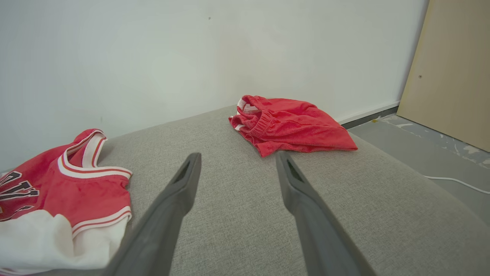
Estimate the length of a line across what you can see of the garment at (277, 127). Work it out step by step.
True size ≈ 19.7 cm
Endpoints: (230, 123), (349, 135)
Size in the image = sqrt((349 - 230)^2 + (135 - 123)^2) = 120 px
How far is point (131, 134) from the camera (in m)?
0.41
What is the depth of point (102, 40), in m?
0.46
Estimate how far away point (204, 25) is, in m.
0.52
